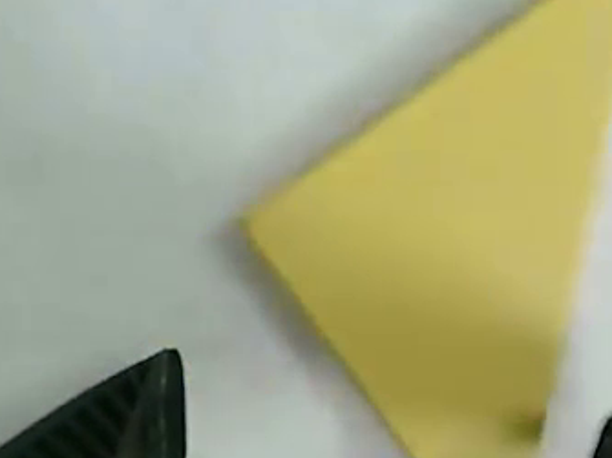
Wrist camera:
<question>Work out how far the surface at 384,280 is from the camera's viewpoint. Report lengths in centimetres. A rough figure will do. Say it as you would aloud.</question>
<answer>fifteen centimetres</answer>
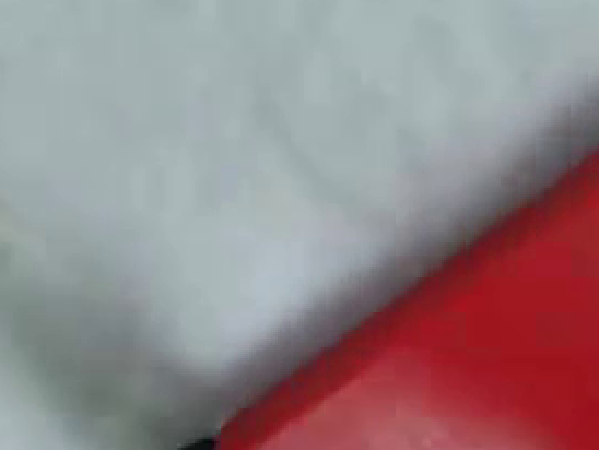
<question>Work out how far the surface at 501,149 is from the camera's viewpoint. Report lengths in centimetres. A rough figure will do. Say it as you would aloud.</question>
<answer>twelve centimetres</answer>
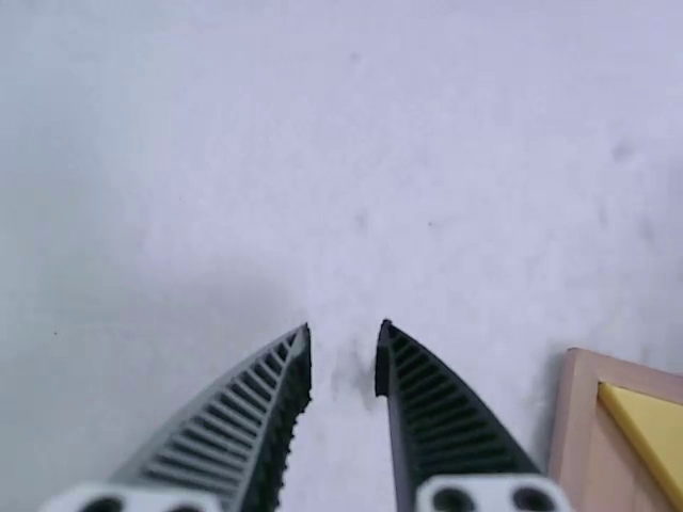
<question>Work out how far the surface at 620,307 is from the camera's viewpoint. Report lengths in centimetres. A rough figure will do. Say it as you would aloud.</question>
<answer>seventeen centimetres</answer>
